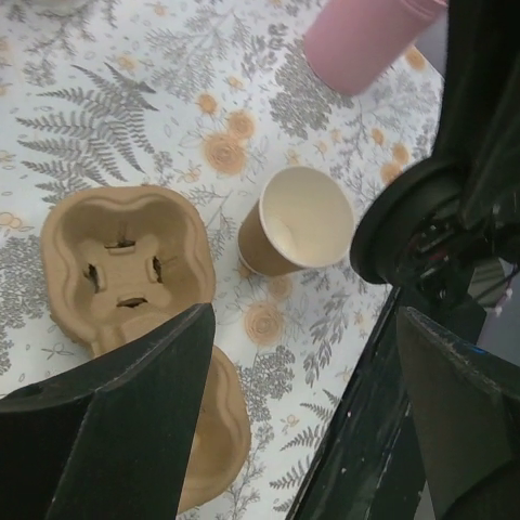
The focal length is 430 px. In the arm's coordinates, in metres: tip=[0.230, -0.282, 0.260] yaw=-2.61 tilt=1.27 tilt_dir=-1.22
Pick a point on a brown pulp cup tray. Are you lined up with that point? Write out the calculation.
Brown pulp cup tray: pixel (127, 260)
Going straight down, the gripper lands at: (159, 371)
Offset right in the image ≈ -0.041 m
Offset up in the image ≈ 0.075 m
Image right, in the arm's axes = (cos(yaw), sin(yaw)) = (cos(-2.61), sin(-2.61)) = (-0.862, -0.507)
Image up, in the arm's axes = (-sin(yaw), cos(yaw)) = (0.507, -0.862)
Move = offset right × image right + offset up × image up = -0.041 × (-0.862, -0.507) + 0.075 × (0.507, -0.862) = (0.073, -0.044) m
New position = tip + move = (0.230, -0.282) + (0.073, -0.044) = (0.303, -0.326) m
Length of the move = √(0.073² + (-0.044)²) = 0.085 m
Lined up (within 0.02 m)? 0.085 ≥ 0.02, so no
